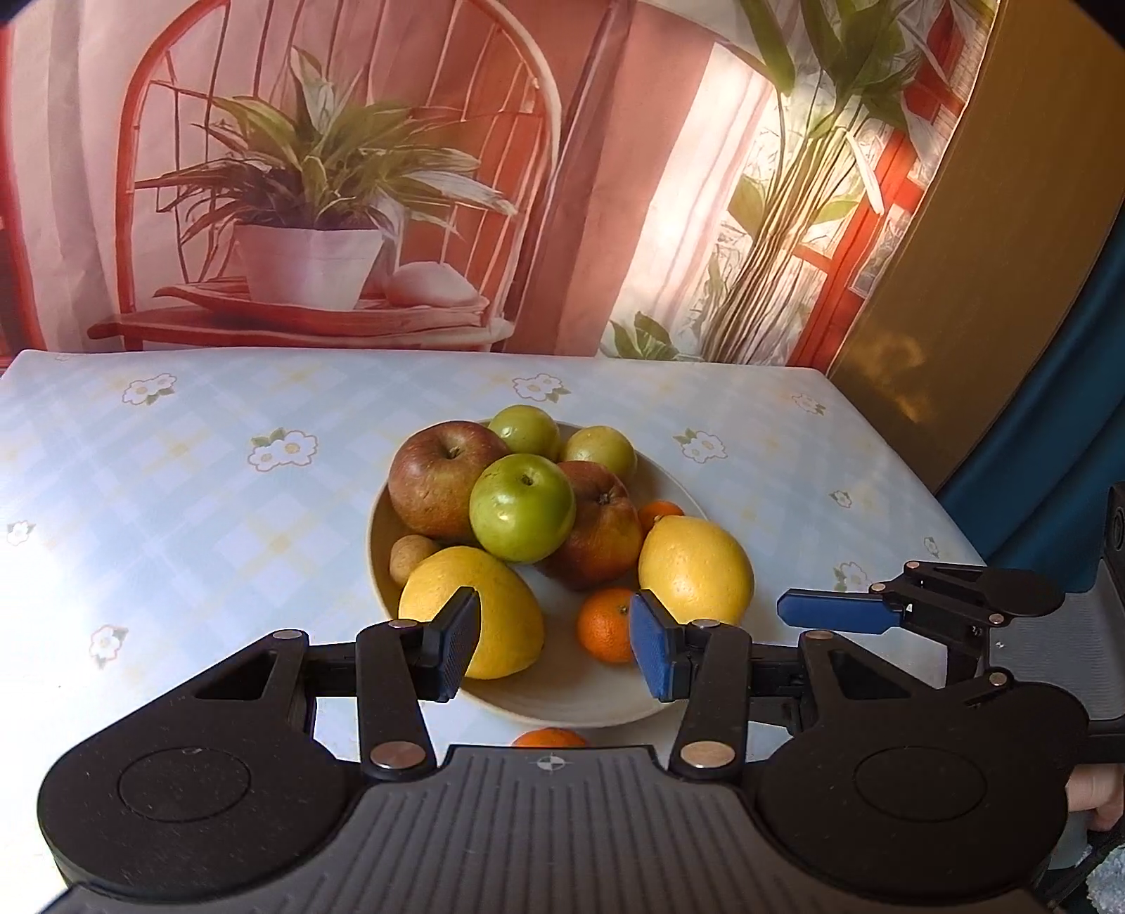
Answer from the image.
straight-line distance the fruit plate at column 568, row 687 to the green apple at column 521, row 503 (millimetres)	95
the green apple at column 521, row 503 grasp width (millimetres)	44
the fruit plate at column 568, row 687 z distance from camera (millimetres)	235
